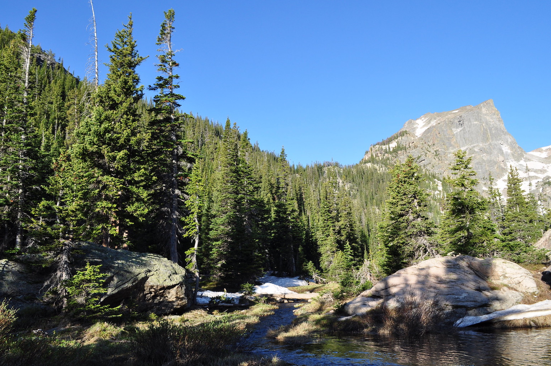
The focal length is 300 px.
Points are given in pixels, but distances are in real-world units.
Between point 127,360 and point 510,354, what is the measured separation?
38.7ft

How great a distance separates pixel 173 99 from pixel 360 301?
69.5ft

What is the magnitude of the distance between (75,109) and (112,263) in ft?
224

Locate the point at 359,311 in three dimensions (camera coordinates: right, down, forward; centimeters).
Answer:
(474, 724, 1688)

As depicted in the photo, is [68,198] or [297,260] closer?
[68,198]

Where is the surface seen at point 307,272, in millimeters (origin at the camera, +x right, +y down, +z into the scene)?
(5455, 15238, 51073)

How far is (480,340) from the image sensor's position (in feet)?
38.0

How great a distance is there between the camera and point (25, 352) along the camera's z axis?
620 cm

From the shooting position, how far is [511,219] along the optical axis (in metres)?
45.9

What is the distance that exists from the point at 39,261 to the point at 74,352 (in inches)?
328

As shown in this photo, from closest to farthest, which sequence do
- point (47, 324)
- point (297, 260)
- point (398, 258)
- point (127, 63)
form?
point (47, 324) → point (127, 63) → point (398, 258) → point (297, 260)

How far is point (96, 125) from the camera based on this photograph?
65.9ft

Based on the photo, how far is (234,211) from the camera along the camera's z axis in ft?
120

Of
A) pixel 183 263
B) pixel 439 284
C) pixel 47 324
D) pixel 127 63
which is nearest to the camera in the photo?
pixel 47 324

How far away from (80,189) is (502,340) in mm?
19686

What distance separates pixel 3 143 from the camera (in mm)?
21383

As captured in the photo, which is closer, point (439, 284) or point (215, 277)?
point (439, 284)

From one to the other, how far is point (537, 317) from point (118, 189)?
24.1 m

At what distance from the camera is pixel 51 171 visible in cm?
2260

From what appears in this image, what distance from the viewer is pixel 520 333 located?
1228 cm

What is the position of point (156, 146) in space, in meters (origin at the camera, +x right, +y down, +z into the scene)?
(-9.94, -3.09, 25.32)

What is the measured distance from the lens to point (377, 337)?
44.5ft

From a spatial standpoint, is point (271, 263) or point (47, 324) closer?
point (47, 324)
